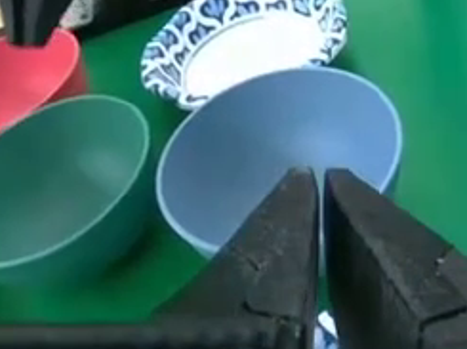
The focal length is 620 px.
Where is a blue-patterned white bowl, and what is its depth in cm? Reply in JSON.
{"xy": [260, 25], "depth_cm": 59.0}
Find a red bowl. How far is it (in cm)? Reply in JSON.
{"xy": [4, 79], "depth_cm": 58.1}
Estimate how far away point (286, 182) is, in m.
0.10
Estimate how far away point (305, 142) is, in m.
0.43
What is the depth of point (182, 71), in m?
0.56
